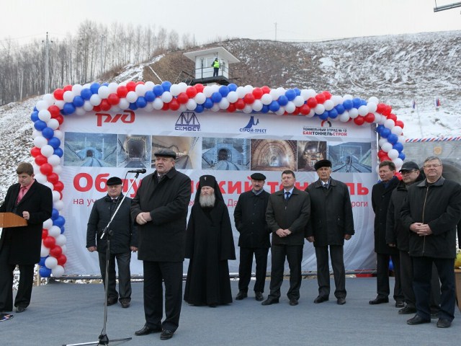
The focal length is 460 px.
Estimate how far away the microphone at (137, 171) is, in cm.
413.5
